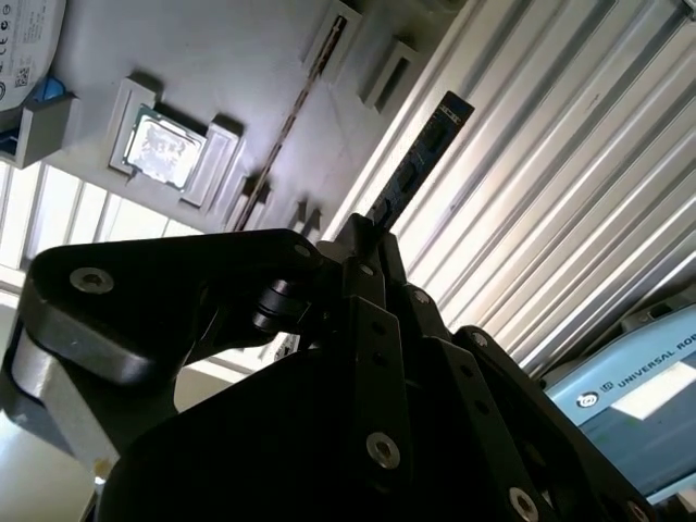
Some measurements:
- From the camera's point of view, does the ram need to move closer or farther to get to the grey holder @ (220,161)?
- Farther.
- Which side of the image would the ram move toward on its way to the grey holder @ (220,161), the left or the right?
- Left.
